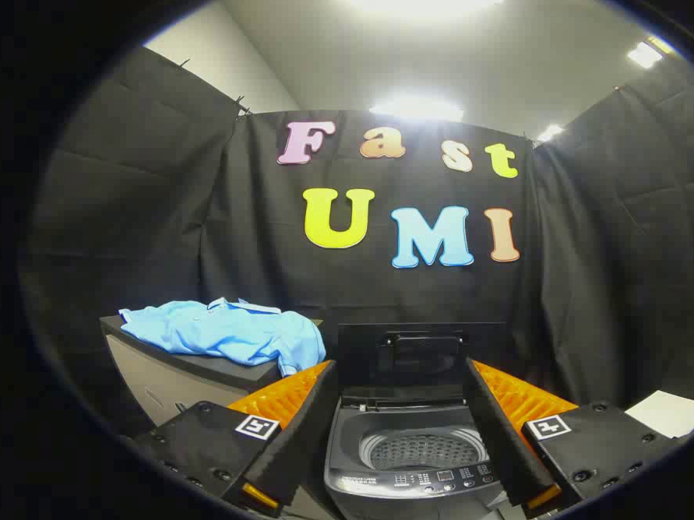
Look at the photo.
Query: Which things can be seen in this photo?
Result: There is a light blue shirt on a cabinet, an open top-loading washing machine, colourful letters on a black curtain, ceiling lights and a gripper with orange fingers.
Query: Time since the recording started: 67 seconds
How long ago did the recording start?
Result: The recording started 67 seconds ago.
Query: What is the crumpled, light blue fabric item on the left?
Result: A shirt
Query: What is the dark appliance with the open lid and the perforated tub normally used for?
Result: It is normally used for washing clothes.
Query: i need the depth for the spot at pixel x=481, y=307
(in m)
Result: 0.981 m
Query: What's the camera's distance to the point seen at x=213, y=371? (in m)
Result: 0.234 m
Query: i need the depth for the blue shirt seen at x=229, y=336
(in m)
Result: 0.293 m
